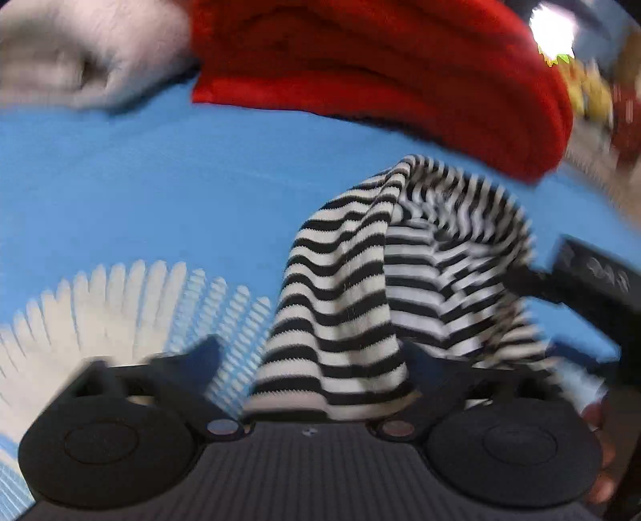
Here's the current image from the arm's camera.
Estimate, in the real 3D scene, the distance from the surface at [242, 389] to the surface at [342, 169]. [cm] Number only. 22.4
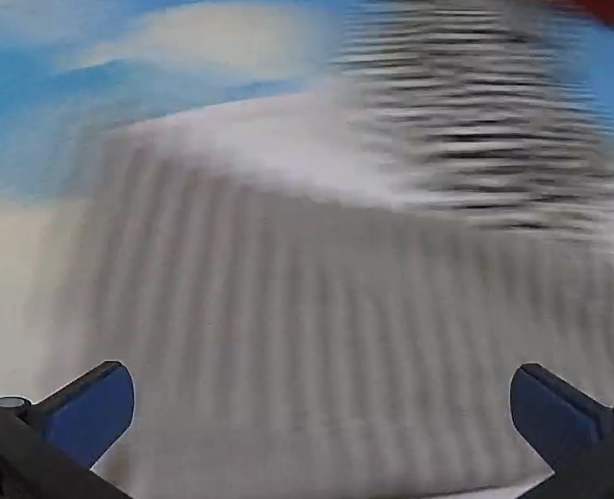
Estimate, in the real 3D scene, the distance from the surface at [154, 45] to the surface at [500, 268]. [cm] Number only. 31.9
